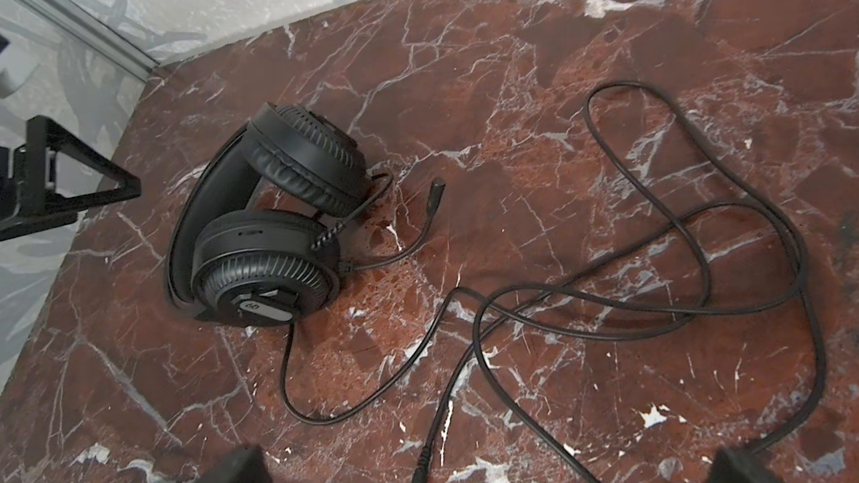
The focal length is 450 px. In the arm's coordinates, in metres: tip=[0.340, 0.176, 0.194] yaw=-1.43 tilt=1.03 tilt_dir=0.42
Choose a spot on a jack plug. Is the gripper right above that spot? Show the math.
Jack plug: at (416, 481)
Spot straight below the gripper: (621, 470)
Error right in the picture ≈ -0.124 m
Error up in the picture ≈ -0.005 m
Picture right, in the arm's axes = (cos(yaw), sin(yaw)) = (cos(-1.43), sin(-1.43)) = (0.140, -0.990)
Picture up, in the arm's axes = (-sin(yaw), cos(yaw)) = (0.990, 0.140)
Move = error right × picture right + error up × picture up = -0.124 × (0.140, -0.990) + (-0.005) × (0.990, 0.140) = (-0.022, 0.122) m
Goal = tip + move = (0.340, 0.176) + (-0.022, 0.122) = (0.318, 0.298) m
Length of the move = √((-0.022)² + 0.122²) = 0.124 m
Lined up (within 0.02 m)? 0.124 ≥ 0.02, so no
